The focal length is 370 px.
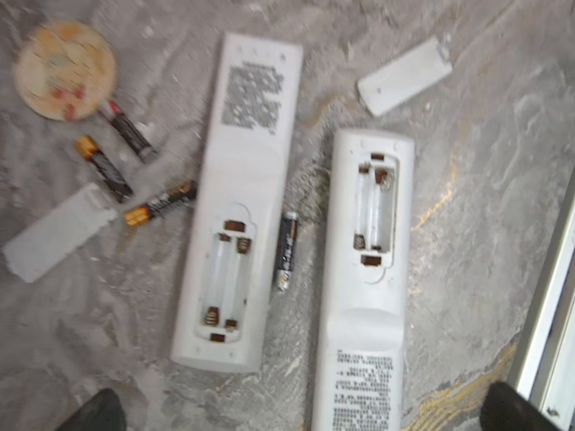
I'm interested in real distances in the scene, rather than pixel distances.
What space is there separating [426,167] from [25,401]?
0.27 metres

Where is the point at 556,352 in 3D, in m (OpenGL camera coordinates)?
(0.170, -0.080, -0.229)

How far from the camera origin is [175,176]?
0.744 feet

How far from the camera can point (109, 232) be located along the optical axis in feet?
0.73

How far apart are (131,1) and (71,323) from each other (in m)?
0.19

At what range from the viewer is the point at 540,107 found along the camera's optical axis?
0.793 ft

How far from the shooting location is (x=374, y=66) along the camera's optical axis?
0.782ft

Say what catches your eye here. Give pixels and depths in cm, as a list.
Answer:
- round wooden disc (65,69): 22.2 cm
- white cover plate (58,233): 21.9 cm
- battery (102,167): 21.7 cm

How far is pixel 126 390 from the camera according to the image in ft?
0.71

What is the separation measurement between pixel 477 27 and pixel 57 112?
10.89 inches

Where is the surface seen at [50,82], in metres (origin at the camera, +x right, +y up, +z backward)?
(-0.141, 0.074, -0.221)

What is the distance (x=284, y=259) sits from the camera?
8.78 inches

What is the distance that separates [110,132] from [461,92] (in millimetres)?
227

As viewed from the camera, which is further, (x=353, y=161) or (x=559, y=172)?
(x=559, y=172)

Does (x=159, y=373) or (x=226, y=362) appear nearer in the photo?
(x=226, y=362)

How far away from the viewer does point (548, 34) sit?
9.71 inches

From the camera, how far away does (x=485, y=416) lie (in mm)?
94

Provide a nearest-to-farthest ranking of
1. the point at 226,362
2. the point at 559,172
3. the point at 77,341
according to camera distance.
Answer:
the point at 226,362, the point at 77,341, the point at 559,172
